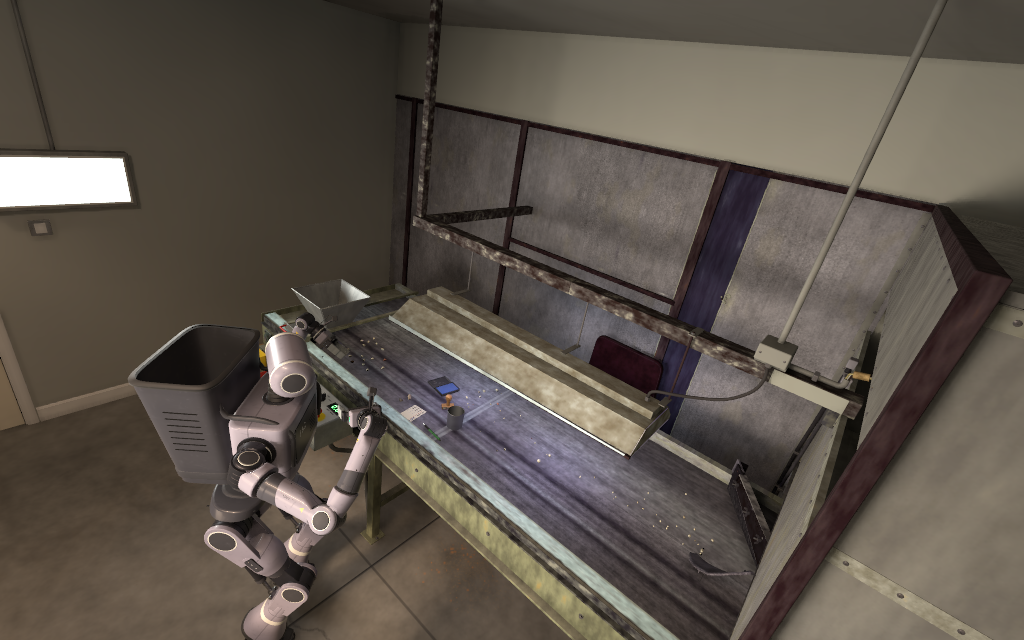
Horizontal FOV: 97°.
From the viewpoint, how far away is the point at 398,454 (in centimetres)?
200.7

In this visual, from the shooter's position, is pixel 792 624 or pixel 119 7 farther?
pixel 119 7

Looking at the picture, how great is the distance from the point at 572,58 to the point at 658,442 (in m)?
2.217

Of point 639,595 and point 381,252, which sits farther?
point 381,252

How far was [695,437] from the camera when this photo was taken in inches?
107.80

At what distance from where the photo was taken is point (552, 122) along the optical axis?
113.22 inches

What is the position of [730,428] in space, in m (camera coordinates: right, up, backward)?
(1.239, -0.615, -2.587)

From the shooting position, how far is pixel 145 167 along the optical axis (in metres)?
2.706

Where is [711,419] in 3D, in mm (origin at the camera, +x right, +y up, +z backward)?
(1157, -577, -2646)

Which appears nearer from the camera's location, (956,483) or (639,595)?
(956,483)

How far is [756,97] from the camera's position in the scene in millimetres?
2148

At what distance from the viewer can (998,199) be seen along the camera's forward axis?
172.9cm

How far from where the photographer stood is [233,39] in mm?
2782

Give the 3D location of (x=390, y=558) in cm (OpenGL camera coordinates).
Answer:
(-62.8, -123.3, -235.8)

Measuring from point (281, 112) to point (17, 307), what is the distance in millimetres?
1885

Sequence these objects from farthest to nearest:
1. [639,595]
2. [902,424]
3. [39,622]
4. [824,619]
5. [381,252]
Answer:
[381,252]
[39,622]
[639,595]
[824,619]
[902,424]

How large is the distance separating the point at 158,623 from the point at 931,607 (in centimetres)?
262.1

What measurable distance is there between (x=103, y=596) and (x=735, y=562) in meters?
2.644

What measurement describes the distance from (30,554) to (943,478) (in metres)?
3.319

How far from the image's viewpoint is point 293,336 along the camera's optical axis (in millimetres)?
1575

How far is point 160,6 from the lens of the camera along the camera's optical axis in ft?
8.149

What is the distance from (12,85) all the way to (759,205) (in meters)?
3.669

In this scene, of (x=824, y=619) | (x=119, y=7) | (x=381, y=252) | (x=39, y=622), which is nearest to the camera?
(x=824, y=619)
